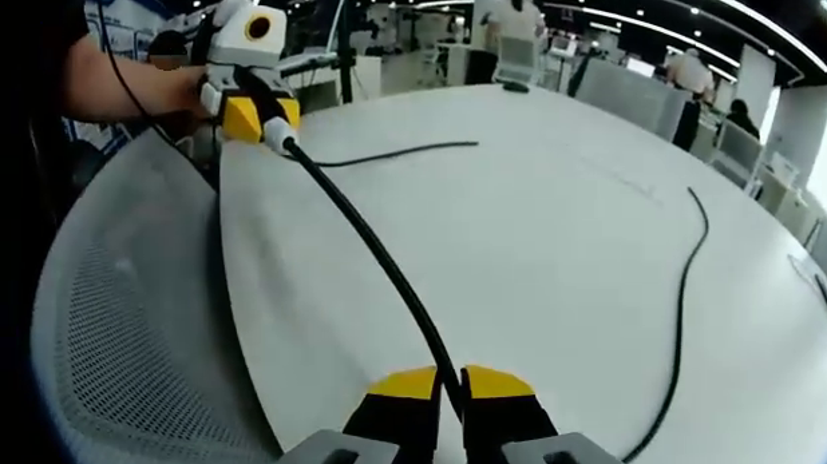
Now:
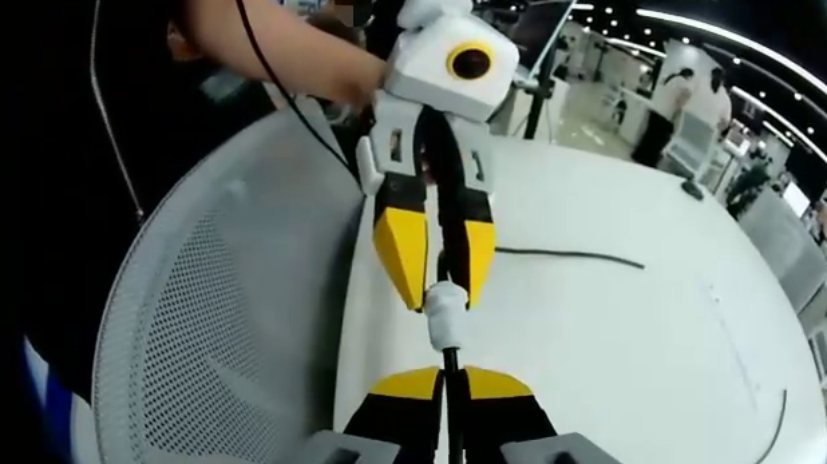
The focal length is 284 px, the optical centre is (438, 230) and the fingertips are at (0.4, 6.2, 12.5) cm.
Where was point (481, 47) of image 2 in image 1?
[262, 15]
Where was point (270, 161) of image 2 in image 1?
[137, 175]
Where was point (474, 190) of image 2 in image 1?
[277, 90]
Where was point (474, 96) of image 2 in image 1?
[265, 50]
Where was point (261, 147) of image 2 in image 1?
[129, 163]
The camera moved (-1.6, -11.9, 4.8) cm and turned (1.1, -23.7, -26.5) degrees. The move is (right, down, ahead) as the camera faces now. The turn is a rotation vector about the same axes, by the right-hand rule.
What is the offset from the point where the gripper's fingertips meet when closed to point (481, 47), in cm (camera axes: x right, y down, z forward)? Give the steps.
Same point in image 1: (262, 15)
Lens distortion: too large to triangulate
Depth ≈ 14.1 cm
Right of the camera ≈ 2.5 cm
Down from the camera ≈ -10.8 cm
From the fingertips = (right, down, depth) - fingertips = (2.5, -10.8, 14.1) - (0.4, 6.2, 12.5) = (2.1, -17.0, 1.6) cm
Between the fingers? no
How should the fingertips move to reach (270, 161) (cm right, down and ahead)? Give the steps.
Same point in image 1: (137, 175)
Lens distortion: too large to triangulate
Depth ≈ 25.2 cm
Right of the camera ≈ -17.5 cm
Down from the camera ≈ -7.2 cm
From the fingertips = (right, down, depth) - fingertips = (-17.5, -7.2, 25.2) - (0.4, 6.2, 12.5) = (-17.9, -13.4, 12.7) cm
Between the fingers? no
